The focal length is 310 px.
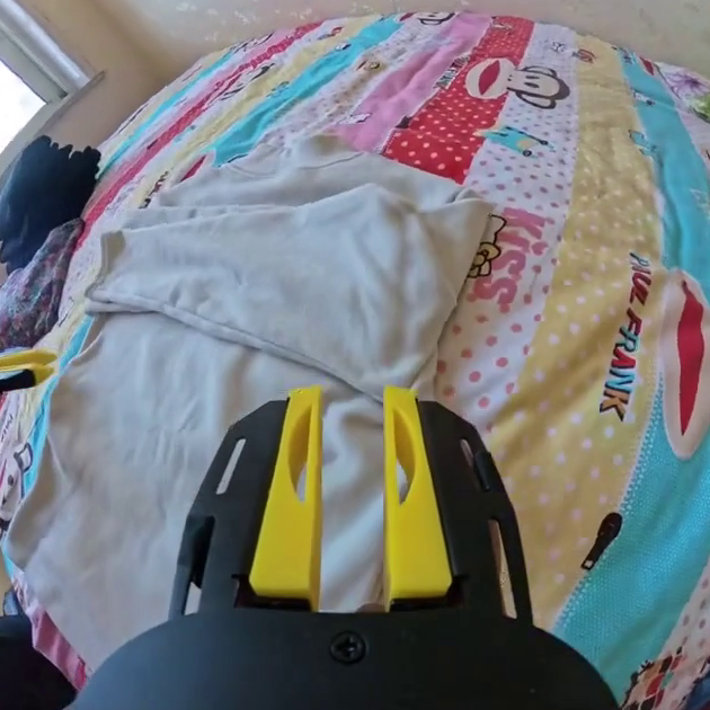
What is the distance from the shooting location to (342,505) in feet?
0.629

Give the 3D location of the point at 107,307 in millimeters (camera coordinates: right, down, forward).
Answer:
(-318, -74, 336)

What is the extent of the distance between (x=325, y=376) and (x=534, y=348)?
0.497 feet

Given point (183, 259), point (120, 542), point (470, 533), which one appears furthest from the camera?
point (183, 259)

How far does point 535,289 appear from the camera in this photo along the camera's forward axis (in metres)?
0.219

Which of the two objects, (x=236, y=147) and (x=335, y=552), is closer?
(x=335, y=552)

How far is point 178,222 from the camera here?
34.3cm

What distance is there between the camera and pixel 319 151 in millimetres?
305

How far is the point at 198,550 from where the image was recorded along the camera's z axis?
6.0 centimetres

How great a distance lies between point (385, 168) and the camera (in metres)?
0.281

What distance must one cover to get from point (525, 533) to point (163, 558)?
290mm

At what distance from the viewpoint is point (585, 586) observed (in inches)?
5.36

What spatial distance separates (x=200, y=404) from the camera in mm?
253

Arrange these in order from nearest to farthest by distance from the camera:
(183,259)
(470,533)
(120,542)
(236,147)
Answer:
1. (470,533)
2. (120,542)
3. (183,259)
4. (236,147)

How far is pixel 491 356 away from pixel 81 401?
0.443 metres

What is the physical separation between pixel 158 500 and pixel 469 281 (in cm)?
32.4

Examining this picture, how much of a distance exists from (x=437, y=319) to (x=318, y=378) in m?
0.096

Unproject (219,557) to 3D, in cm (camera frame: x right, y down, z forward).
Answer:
(-3.1, 4.4, 5.6)

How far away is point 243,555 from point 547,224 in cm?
31.0

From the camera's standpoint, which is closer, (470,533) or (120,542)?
(470,533)

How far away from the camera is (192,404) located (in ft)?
0.837

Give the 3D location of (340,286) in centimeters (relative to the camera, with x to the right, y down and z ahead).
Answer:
(-1.1, -5.2, 23.8)
